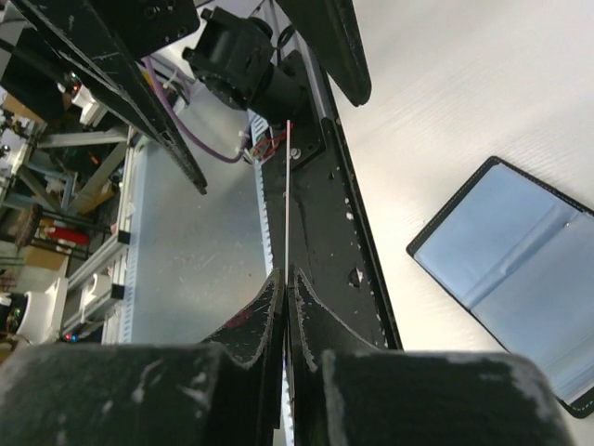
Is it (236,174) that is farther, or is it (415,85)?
(236,174)

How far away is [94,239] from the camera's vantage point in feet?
11.111

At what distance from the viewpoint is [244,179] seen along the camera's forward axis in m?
0.523

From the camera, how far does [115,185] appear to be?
3.359m

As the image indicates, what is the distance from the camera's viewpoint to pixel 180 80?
75.8 centimetres

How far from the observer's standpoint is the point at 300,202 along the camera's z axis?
0.426 meters

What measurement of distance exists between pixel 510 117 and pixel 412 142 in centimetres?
8.4

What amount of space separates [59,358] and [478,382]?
1.49 inches

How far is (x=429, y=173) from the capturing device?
325mm

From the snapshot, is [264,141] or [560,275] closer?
[560,275]

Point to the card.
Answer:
(288, 204)

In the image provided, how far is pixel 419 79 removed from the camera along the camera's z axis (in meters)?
0.364

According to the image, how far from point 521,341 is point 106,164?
134.26 inches

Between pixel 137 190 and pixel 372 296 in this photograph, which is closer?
pixel 372 296

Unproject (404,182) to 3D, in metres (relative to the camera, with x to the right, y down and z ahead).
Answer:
(0.100, -0.041, 0.340)

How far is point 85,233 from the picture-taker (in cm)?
346.6

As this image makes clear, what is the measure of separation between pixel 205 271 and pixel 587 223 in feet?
1.428

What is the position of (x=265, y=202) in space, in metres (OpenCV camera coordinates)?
(-0.040, -0.031, 0.467)
